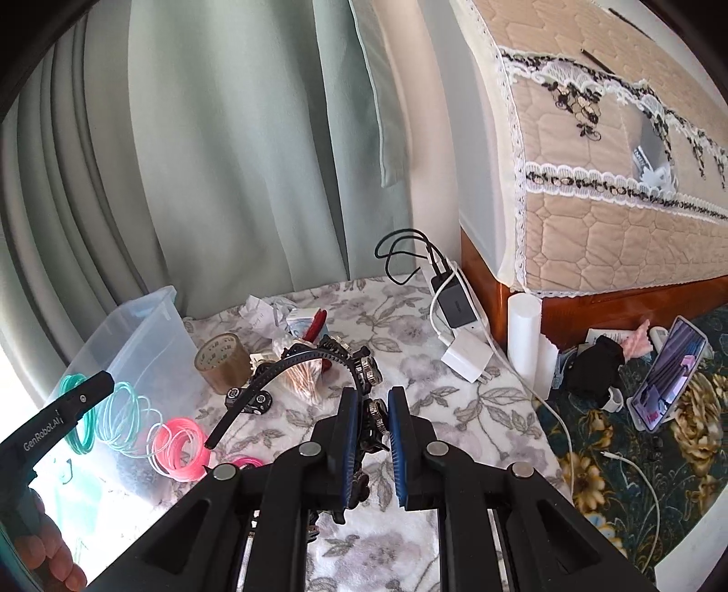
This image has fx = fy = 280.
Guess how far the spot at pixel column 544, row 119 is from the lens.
About 19.2 cm
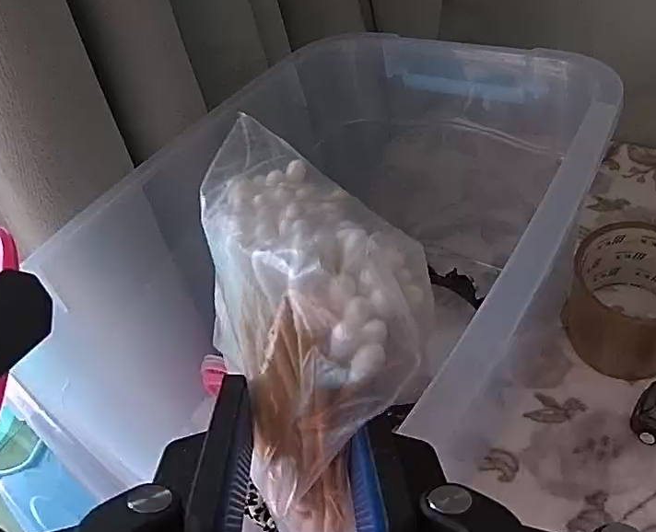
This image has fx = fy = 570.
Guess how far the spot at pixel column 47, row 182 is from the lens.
About 25.3 cm
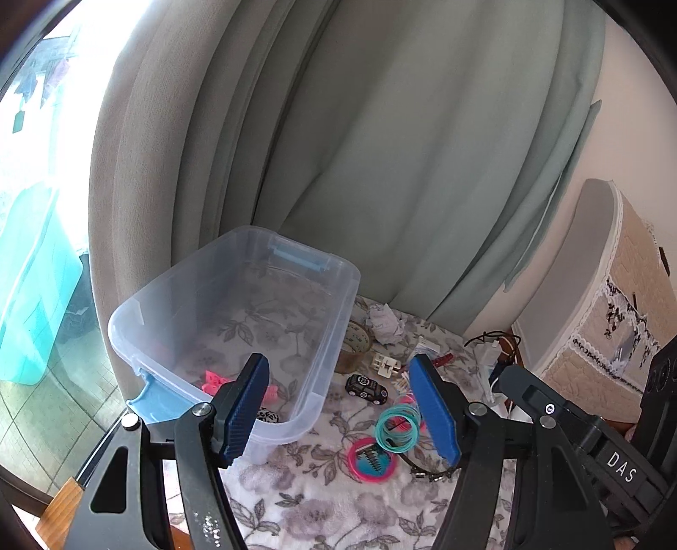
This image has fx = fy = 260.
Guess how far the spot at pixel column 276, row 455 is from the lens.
About 27.5 cm
